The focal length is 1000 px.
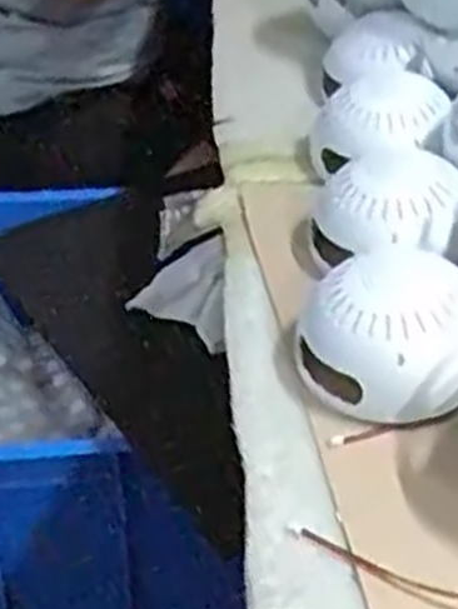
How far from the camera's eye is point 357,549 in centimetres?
48.6

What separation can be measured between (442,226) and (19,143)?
0.776 metres

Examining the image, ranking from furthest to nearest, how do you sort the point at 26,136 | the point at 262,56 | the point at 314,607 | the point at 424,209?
the point at 26,136 > the point at 262,56 > the point at 424,209 > the point at 314,607

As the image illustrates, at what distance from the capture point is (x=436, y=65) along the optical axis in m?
0.763

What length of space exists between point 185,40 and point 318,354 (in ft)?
2.347

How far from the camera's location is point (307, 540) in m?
0.490

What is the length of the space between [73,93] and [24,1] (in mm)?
126

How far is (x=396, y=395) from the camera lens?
0.533 m

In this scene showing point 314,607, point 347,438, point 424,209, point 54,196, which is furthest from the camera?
point 54,196

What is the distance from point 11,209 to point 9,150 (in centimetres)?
19.5

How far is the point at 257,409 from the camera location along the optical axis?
1.832ft

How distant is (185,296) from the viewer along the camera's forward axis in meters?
0.915

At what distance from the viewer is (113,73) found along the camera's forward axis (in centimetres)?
121.0

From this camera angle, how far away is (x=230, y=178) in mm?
728

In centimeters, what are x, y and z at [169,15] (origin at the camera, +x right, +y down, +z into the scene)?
(-6.8, -33.0, 116.1)

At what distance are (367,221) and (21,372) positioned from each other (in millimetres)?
586

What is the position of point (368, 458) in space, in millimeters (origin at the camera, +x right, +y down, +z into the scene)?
(75, 83, 531)

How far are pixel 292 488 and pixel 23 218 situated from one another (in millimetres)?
675

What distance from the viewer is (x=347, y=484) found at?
51.9 centimetres

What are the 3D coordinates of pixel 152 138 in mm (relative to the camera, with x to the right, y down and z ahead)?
(-98, -211, 1282)

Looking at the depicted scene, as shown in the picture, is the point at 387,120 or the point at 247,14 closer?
the point at 387,120

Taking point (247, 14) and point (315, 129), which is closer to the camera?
point (315, 129)

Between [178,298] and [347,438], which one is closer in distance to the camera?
[347,438]
